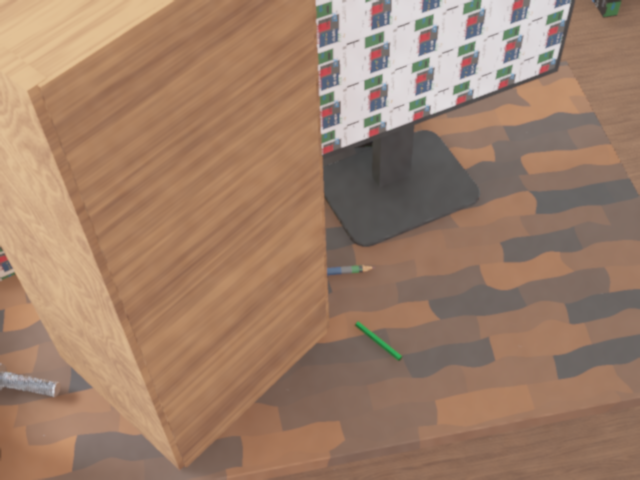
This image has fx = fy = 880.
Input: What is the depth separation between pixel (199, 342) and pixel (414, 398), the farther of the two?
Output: Roughly 20.1 centimeters farther from the camera.
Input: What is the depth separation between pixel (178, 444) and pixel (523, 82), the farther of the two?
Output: Roughly 25.7 centimeters farther from the camera.
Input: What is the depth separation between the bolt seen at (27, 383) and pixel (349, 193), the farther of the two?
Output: Roughly 20.0 centimeters farther from the camera.
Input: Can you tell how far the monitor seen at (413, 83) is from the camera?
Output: Roughly 119.7 centimeters from the viewpoint.
